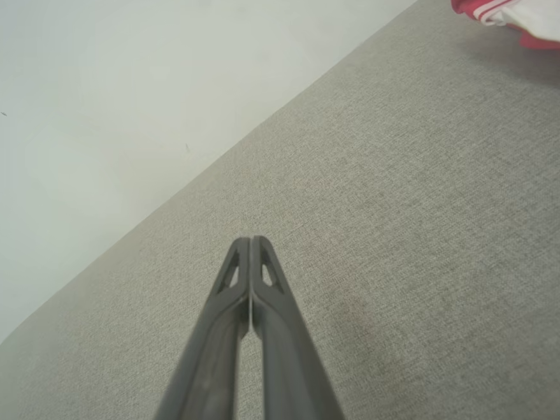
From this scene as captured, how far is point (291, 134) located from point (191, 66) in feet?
1.012

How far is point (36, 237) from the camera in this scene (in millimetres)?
633

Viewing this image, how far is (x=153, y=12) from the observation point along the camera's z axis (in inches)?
19.62

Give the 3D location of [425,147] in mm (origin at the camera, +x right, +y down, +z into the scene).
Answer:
(93, -40, 209)

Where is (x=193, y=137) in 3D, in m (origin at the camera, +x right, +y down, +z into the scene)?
(-0.164, -0.136, 0.600)

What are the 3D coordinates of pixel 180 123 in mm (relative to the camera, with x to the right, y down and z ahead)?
(-183, -158, 584)

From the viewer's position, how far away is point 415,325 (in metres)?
0.141

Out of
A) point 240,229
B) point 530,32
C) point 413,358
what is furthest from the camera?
point 240,229

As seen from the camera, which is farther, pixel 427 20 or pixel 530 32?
pixel 427 20

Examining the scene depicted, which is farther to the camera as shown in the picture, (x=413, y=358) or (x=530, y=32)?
(x=530, y=32)

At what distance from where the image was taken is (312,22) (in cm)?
54.3

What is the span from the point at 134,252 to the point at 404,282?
335 millimetres

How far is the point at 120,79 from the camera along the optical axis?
533 millimetres

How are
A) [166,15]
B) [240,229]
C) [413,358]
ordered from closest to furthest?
[413,358] → [240,229] → [166,15]

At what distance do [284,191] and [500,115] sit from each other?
151mm

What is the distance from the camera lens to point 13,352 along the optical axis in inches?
15.95

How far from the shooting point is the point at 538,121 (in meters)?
0.177

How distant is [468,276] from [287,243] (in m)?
0.111

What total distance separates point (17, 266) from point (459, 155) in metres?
0.848

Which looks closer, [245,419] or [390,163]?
[245,419]

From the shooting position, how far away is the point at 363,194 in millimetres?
211

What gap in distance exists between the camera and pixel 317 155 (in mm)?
274

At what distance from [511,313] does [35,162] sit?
721 millimetres
